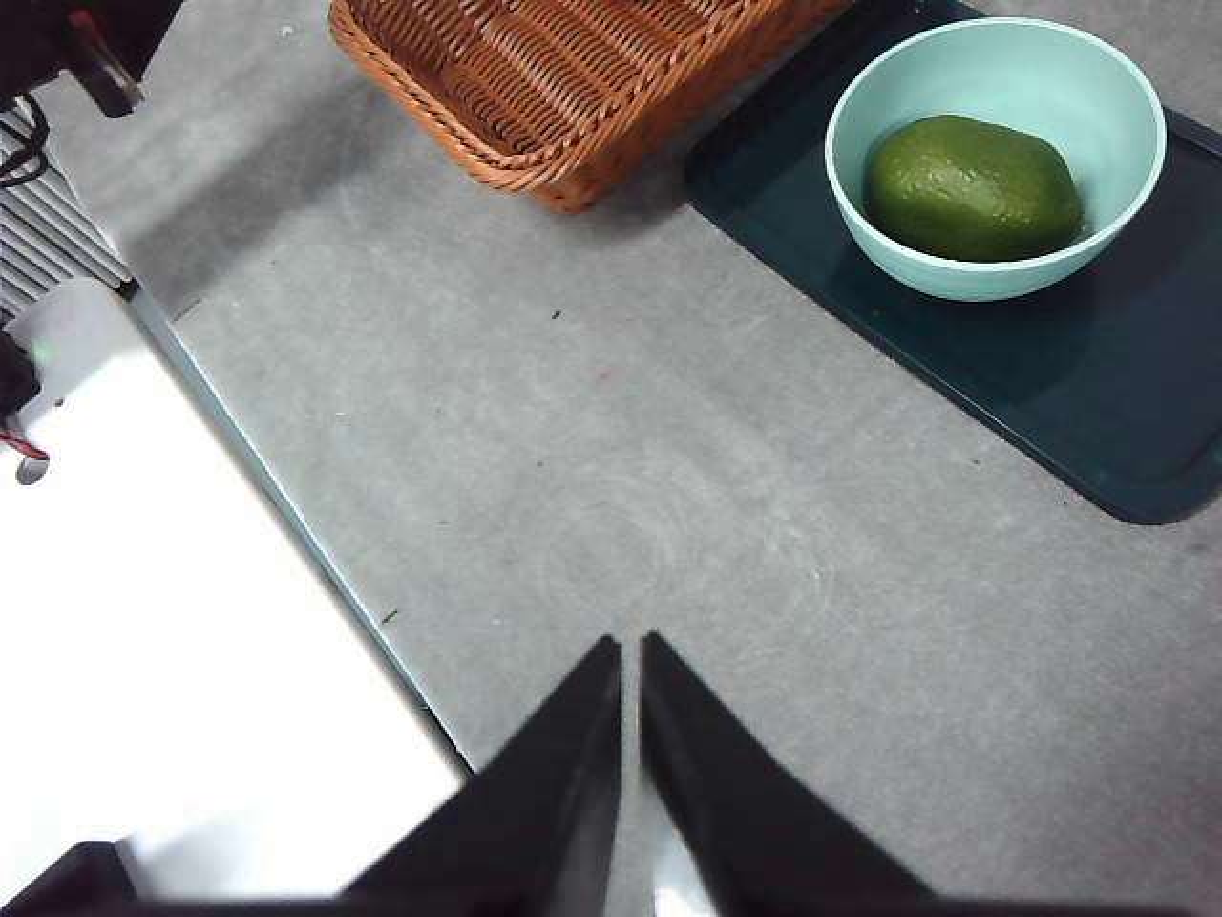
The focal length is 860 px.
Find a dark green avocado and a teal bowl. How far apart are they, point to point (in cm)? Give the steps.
Dark green avocado: at (972, 188), depth ≈ 32.5 cm
Teal bowl: at (1127, 115), depth ≈ 32.6 cm
Difference in the image plane ≈ 6.5 cm
Depth difference = 32.6 - 32.5 = 0.1 cm
Straight-line distance = √(difference in the image plane² + depth difference²) = √(6.5² + 0.1²) = 6.5 cm
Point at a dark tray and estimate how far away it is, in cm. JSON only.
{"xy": [1070, 383], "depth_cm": 33.9}
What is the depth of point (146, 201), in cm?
51.0
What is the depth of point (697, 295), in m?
0.399
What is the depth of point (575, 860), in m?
0.082
